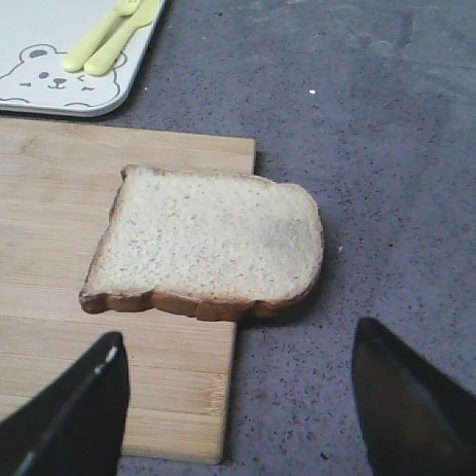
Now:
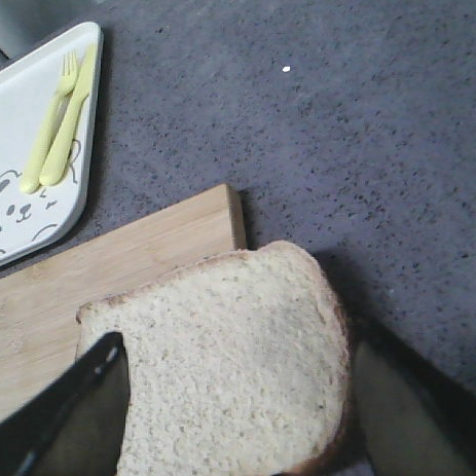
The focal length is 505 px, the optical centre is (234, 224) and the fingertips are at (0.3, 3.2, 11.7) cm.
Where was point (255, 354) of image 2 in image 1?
[261, 238]
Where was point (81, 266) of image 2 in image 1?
[118, 142]
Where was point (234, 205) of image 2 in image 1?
[255, 156]
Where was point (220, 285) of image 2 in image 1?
[246, 193]
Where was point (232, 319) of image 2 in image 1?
[250, 214]
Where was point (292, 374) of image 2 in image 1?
[283, 256]
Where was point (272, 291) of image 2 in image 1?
[282, 209]
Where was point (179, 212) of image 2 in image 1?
[212, 141]
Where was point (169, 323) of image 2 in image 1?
[201, 200]
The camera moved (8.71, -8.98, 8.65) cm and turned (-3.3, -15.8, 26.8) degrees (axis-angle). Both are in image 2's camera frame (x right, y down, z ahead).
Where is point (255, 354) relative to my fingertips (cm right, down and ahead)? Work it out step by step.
Same point in image 1: (261, 238)
Lens distortion: small
Corrected for the turn = (261, 238) rotated by (3.3, 15.8, -26.8) degrees = (398, 162)
Disparity in y = 162 - 354 = -192 px
Pixels from centre = 162 - 224 = -62 px
Depth = (focal length * move down - pixels from centre * move ahead) / disparity = (505 * (-8.98) - (-62) * 8.65) / (-192) = (-4534.9 - (-536.3)) / (-192) = -3998.6 / (-192) = 20.8 cm
Right of the camera = (x - centre x) * depth / focal length = (255 - 234) * 20.8 / 505 = 0.9 cm
Down from the camera = (y - centre y) * depth / focal length = (354 - 224) * 20.8 / 505 = 5.4 cm
From the fingertips = (right, down, depth) - fingertips = (0.9, 5.4, 20.8) - (0.3, 3.2, 11.7) = (0.6, 2.2, 9.1) cm
Would the fingertips close on that exact spot? no
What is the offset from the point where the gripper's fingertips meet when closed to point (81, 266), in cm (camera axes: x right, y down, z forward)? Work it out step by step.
Same point in image 1: (118, 142)
Lens distortion: small
Corrected for the turn = (118, 142) rotated by (3.3, 15.8, -26.8) degrees = (224, 144)
Disparity in x = 224 - 81 = 143 px
Pixels from centre = 224 - 234 = -10 px
Depth = (focal length * move right - pixels from centre * move ahead) / disparity = (505 * 8.71 - (-10) * 8.65) / 143 = (4398.55 - (-86.5)) / 143 = 4485.05 / 143 = 31.4 cm
Right of the camera = (x - centre x) * depth / focal length = (81 - 234) * 31.4 / 505 = -9.5 cm
Down from the camera = (y - centre y) * depth / focal length = (266 - 224) * 31.4 / 505 = 2.6 cm
From the fingertips = (right, down, depth) - fingertips = (-9.5, 2.6, 31.4) - (0.3, 3.2, 11.7) = (-9.8, -0.6, 19.7) cm
Would the fingertips close on that exact spot? no
